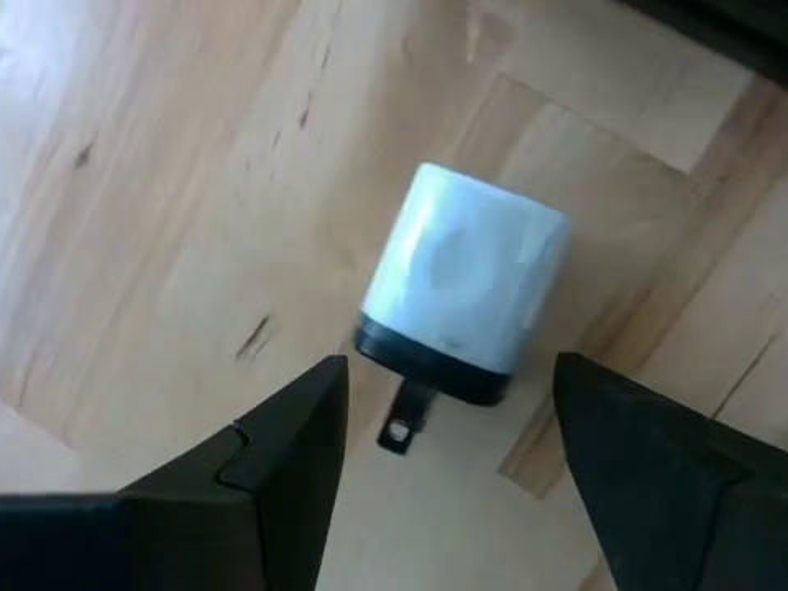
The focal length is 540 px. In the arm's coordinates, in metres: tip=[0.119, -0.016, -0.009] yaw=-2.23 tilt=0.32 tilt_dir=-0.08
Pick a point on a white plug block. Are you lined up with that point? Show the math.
White plug block: pixel (462, 304)
Where the gripper would land: (463, 382)
Gap right in the picture ≈ 0.001 m
Gap up in the picture ≈ 0.018 m
Picture right, in the arm's axes = (cos(yaw), sin(yaw)) = (cos(-2.23), sin(-2.23)) = (-0.612, -0.790)
Picture up, in the arm's axes = (-sin(yaw), cos(yaw)) = (0.790, -0.612)
Move = gap right × picture right + gap up × picture up = 0.001 × (-0.612, -0.790) + 0.018 × (0.790, -0.612) = (0.014, -0.012) m
New position = tip + move = (0.119, -0.016) + (0.014, -0.012) = (0.133, -0.028) m
Length of the move = √(0.014² + (-0.012)²) = 0.018 m
Lined up (within 0.02 m)? 0.018 < 0.02, so yes
